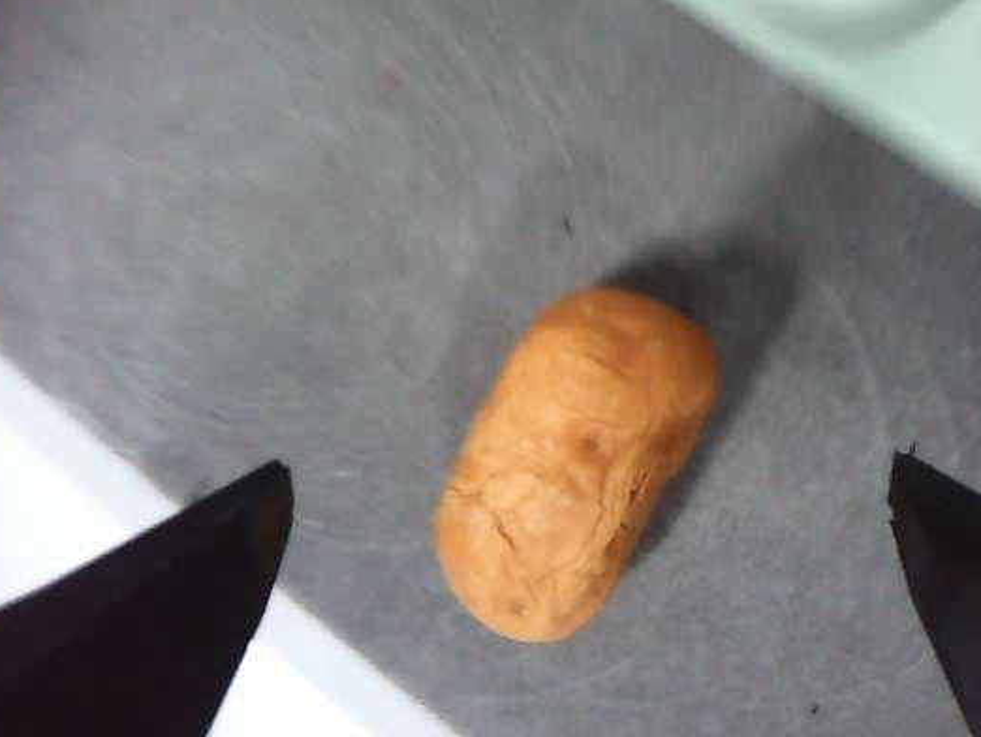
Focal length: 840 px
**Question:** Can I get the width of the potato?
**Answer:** Looks like 4.6 cm.

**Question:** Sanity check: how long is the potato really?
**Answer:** Roughly 8.8 cm at its longest.

